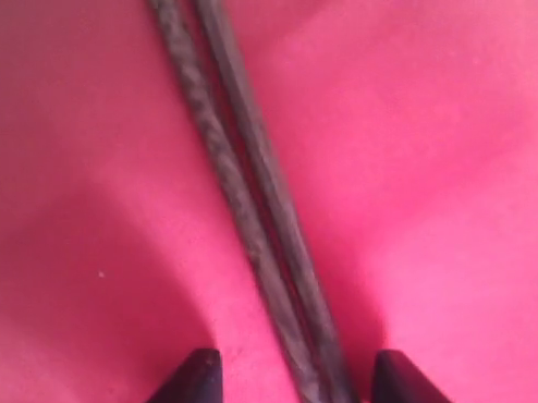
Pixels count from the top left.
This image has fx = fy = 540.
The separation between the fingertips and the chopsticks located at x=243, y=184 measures 1.8 inches.
